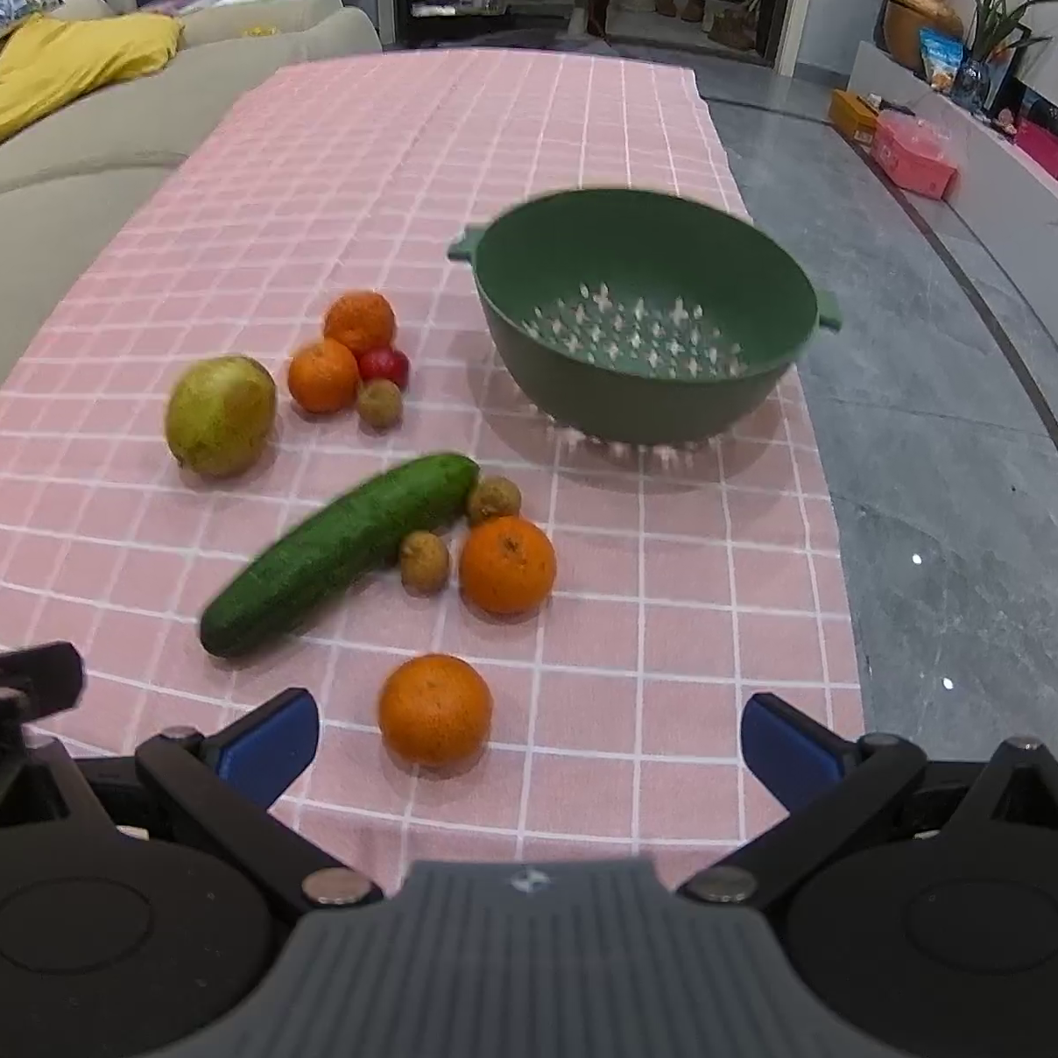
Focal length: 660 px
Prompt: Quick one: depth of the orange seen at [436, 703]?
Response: about 22.5 centimeters

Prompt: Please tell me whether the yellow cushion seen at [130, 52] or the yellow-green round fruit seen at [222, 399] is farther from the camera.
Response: the yellow cushion

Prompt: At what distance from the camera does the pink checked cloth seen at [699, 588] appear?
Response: about 31.7 centimeters

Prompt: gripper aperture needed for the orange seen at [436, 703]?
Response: about 4.1 centimeters

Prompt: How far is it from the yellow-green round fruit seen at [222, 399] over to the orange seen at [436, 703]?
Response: about 19.7 centimeters

